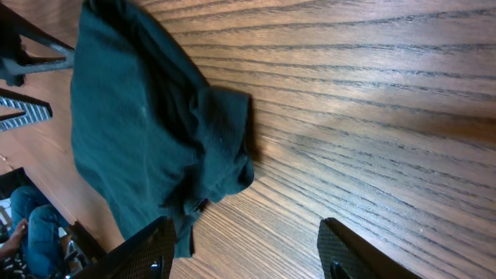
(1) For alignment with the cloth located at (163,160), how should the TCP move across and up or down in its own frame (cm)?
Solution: 6.2 centimeters to the left, 2.2 centimeters down
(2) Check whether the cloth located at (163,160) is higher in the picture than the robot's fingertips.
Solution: yes
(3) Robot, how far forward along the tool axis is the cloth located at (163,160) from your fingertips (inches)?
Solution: 3.6 inches
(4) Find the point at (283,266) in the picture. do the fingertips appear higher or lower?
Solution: higher
